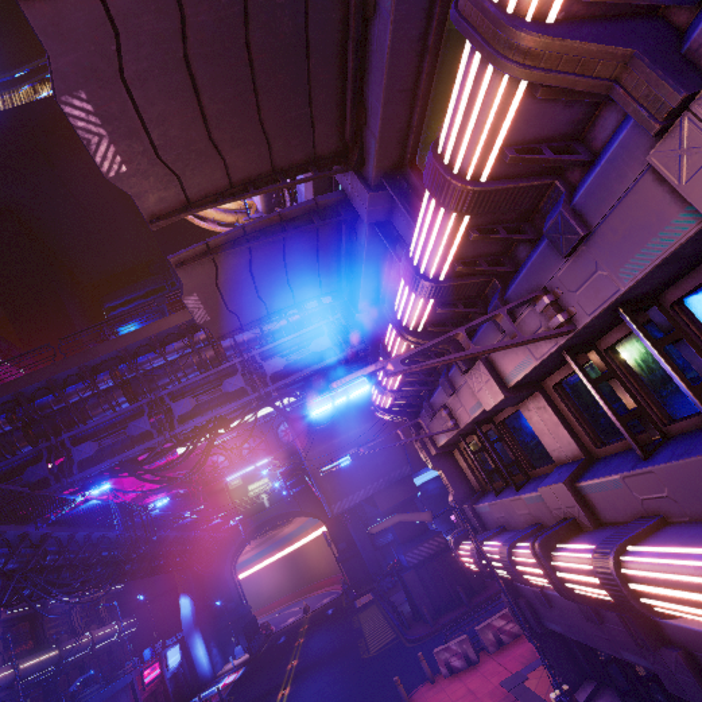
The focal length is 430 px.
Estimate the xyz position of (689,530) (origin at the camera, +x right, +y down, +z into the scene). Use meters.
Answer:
(3.55, 1.89, 4.60)

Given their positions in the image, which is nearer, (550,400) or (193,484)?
(550,400)

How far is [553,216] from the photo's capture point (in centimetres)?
469

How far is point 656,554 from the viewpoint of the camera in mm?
4455

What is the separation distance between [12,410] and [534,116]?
24502 millimetres

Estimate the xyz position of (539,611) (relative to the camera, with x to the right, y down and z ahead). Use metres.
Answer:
(4.34, 6.02, 9.92)

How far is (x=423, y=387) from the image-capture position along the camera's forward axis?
1048 cm

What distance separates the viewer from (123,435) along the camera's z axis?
20696mm

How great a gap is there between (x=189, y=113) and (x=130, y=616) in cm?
5579

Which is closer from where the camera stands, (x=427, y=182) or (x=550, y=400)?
(x=427, y=182)

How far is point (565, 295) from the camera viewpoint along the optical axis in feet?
16.8

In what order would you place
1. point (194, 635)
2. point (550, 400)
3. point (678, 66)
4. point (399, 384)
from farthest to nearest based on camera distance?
1. point (194, 635)
2. point (399, 384)
3. point (550, 400)
4. point (678, 66)

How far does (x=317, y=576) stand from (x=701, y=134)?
260 ft

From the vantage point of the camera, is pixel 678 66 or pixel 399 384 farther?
pixel 399 384

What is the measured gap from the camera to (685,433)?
5034 mm

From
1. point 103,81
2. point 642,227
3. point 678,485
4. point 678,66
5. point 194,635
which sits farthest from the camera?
point 194,635

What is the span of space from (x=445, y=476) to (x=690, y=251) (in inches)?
356

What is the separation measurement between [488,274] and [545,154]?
2278 mm

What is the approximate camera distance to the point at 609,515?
606 cm

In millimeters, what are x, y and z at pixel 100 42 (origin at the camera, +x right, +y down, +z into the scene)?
(-3077, -3768, 5307)

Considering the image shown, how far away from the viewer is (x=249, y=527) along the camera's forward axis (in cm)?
5173

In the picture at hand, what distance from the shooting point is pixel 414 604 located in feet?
83.5

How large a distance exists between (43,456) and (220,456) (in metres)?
38.7
